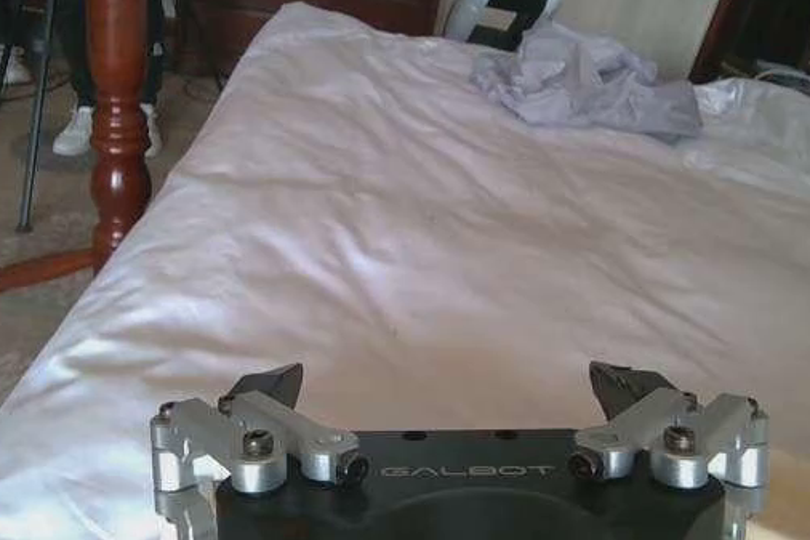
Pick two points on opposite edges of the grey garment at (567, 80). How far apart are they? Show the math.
Physical size ≈ 43.4 cm
Endpoints: (479, 57), (698, 115)
Apparent size = √((698 − 479)² + (115 − 57)²) = 227 px
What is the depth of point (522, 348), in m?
0.530
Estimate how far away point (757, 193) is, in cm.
100.3
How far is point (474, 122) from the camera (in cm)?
102.3
